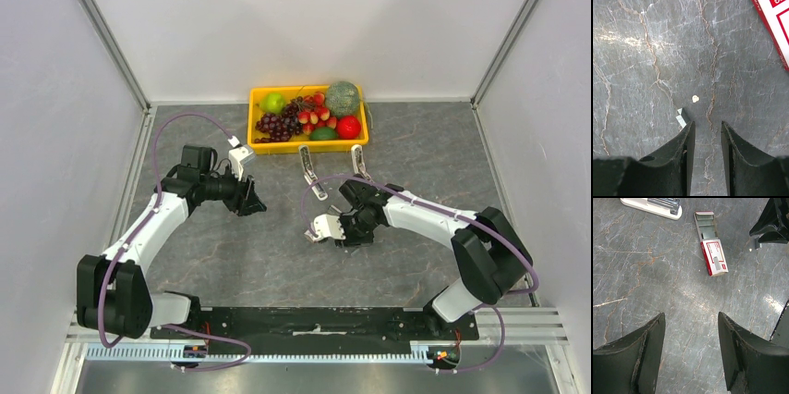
(1) Robot self-check: advance 50 mm in gripper direction; still short of the small white crumb located at (695, 99)?
Solution: No.
(2) The small white crumb located at (695, 99) sits on which side of the fingers, left or right?
Solution: Left.
